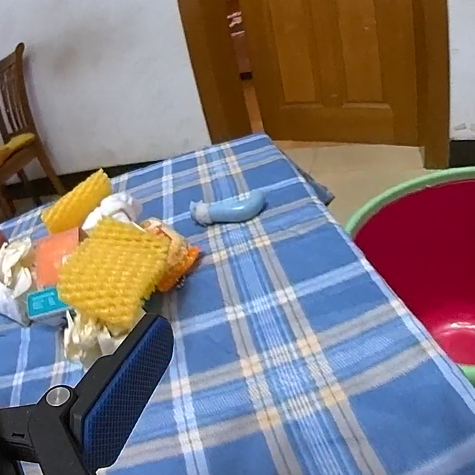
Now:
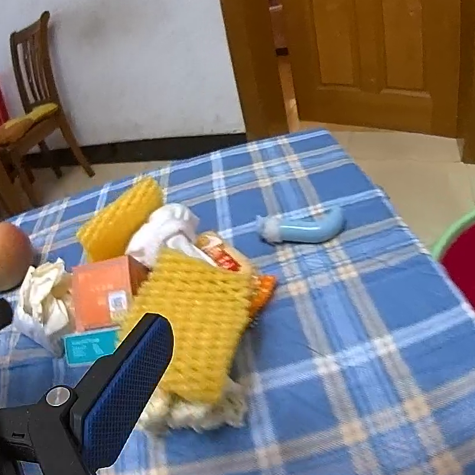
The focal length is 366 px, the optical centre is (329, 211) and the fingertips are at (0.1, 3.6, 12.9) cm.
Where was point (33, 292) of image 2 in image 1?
[5, 261]
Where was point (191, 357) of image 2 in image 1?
[111, 287]
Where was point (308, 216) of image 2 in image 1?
[236, 201]
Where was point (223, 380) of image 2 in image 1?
[134, 308]
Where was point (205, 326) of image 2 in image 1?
[127, 268]
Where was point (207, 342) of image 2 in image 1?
[126, 278]
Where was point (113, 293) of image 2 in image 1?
[65, 256]
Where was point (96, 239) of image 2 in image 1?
[56, 220]
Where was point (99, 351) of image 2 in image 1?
[52, 304]
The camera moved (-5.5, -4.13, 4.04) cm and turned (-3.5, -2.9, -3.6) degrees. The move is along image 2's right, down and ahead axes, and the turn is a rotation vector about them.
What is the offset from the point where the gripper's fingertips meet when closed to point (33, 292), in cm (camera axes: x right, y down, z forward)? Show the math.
Match in image 1: (5, 261)
Lens distortion: too large to triangulate
Depth by eye ≈ 17.4 cm
Right of the camera ≈ -19.1 cm
Down from the camera ≈ 5.3 cm
Offset = (right, down, depth) - fingertips = (-19.1, 5.3, 17.4) - (0.1, 3.6, 12.9) = (-19.2, 1.7, 4.5) cm
Between the fingers? no
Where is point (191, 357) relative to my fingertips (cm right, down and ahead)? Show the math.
Match in image 1: (111, 287)
Lens distortion: significant, but it mostly cancels in the depth
Corrected for the turn = (111, 287) rotated by (3.5, 2.9, 3.6) degrees = (134, 249)
Disparity in y = 249 - 357 = -108 px
Pixels from centre = 249 - 211 = 38 px
Depth = (focal length · move down - pixels from centre · move ahead) / disparity = (366 · (-4.13) - 38 · 4.04) / (-108) = (-1511.58 - 153.52) / (-108) = -1665.1 / (-108) = 15.4 cm
Right of the camera ≈ -6.5 cm
Down from the camera ≈ 6.9 cm
Offset = (right, down, depth) - fingertips = (-6.5, 6.9, 15.4) - (0.1, 3.6, 12.9) = (-6.6, 3.3, 2.5) cm
Between the fingers? no
